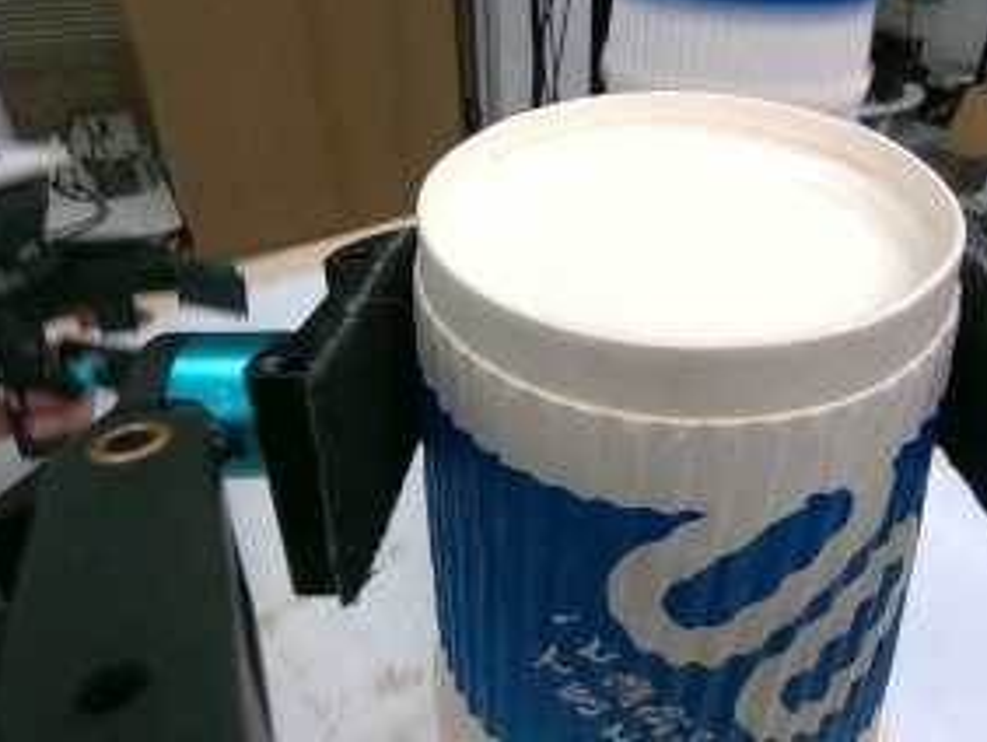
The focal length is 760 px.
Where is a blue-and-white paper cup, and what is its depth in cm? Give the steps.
Pixel: (687, 295)
Opposite edges: (428, 418), (932, 418)
Size in pixels = 932 − 428 = 504 px
Physical size ≈ 5.4 cm
Distance from the camera = focal length × physical size ÷ size in pixels = 760 × 5.4 ÷ 504 = 8.1 cm
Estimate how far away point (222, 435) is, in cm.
7.9
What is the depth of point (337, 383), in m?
0.076
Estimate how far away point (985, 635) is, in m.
0.373
